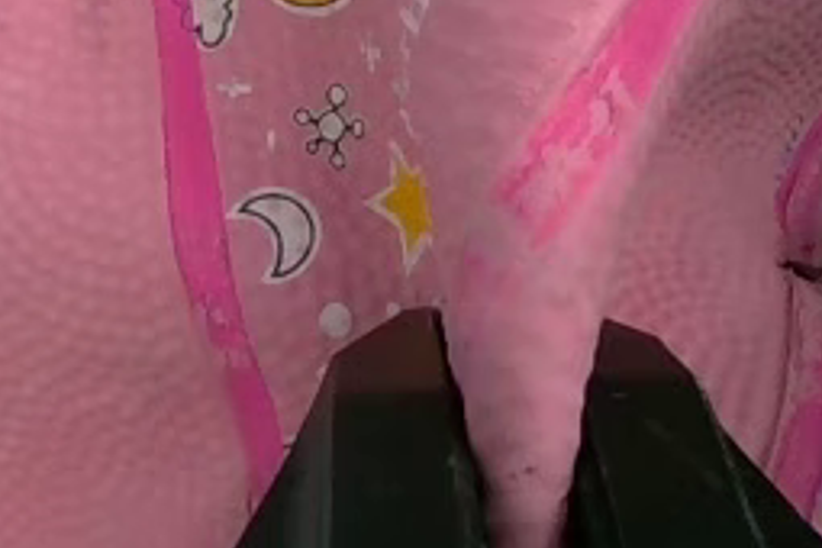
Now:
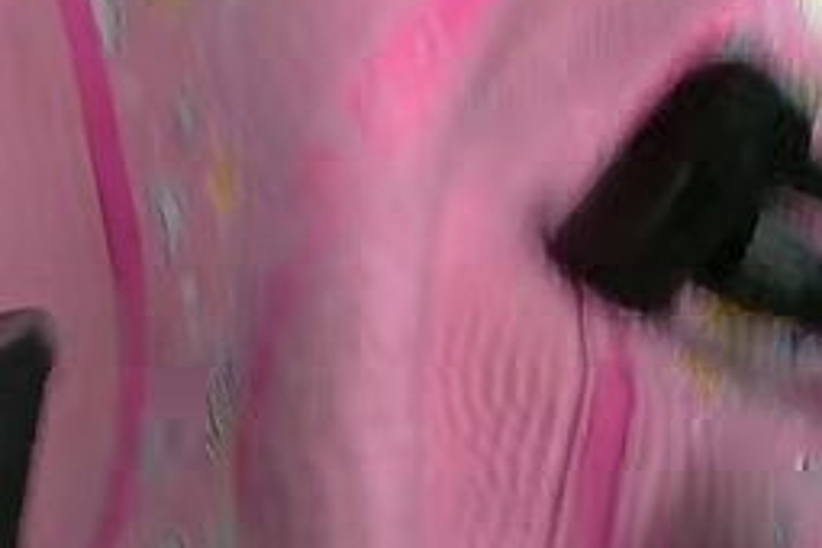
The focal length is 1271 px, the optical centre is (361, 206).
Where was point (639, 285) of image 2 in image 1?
moved
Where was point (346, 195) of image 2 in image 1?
moved
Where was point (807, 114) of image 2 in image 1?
moved
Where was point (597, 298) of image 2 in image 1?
moved
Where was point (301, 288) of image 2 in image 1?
moved
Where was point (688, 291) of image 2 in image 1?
moved
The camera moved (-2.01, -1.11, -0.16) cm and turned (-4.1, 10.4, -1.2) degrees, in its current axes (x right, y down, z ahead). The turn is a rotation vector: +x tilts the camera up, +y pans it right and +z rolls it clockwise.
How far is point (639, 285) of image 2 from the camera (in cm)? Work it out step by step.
In image 1: it moved, so can't triangulate
Depth: about 12.6 cm
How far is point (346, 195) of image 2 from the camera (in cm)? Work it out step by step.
In image 1: it moved, so can't triangulate
Depth: about 9.3 cm
